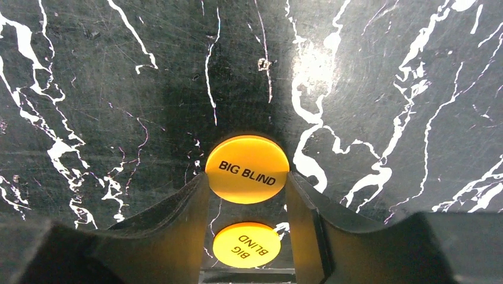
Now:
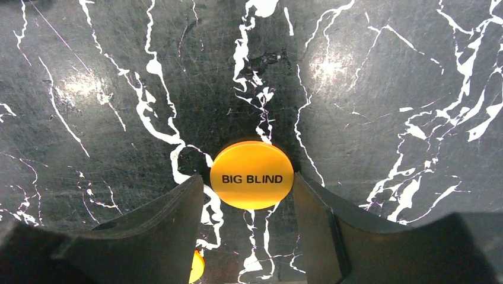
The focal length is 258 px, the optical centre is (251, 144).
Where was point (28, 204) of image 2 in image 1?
[121, 169]
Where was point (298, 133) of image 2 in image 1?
[428, 128]
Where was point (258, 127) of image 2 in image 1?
[397, 117]
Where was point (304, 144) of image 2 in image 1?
[428, 139]
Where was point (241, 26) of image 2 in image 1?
[433, 16]
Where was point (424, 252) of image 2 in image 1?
on the gripper
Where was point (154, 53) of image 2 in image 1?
[339, 26]
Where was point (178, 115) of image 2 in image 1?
[331, 94]
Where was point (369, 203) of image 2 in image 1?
[453, 200]
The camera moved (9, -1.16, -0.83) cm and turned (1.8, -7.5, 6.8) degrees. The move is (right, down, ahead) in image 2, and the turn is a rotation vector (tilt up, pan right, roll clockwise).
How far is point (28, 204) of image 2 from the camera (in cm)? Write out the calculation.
Same point in image 1: (121, 169)
Lens distortion: small
Corrected for the turn = (121, 169) rotated by (-1.8, 7.5, -6.8) degrees = (164, 188)
Shift in x = 164 − 28 = 136 px
Pixels from centre = 164 − 251 = -87 px
Depth = (focal length × move right − pixels from centre × move ahead) / shift = (258 × 9 − (-87) × (-0.83)) / 136 = (2322 − 72.21) / 136 = 2249.79 / 136 = 16.5 cm
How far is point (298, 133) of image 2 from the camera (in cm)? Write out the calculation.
Same point in image 1: (428, 128)
Lens distortion: small
Corrected for the turn = (428, 128) rotated by (-1.8, 7.5, -6.8) degrees = (479, 110)
Shift in x = 479 − 298 = 181 px
Pixels from centre = 479 − 251 = 228 px
Depth = (focal length × move right − pixels from centre × move ahead) / shift = (258 × 9 − 228 × (-0.83)) / 181 = (2322 − (-189.24)) / 181 = 2511.24 / 181 = 13.9 cm
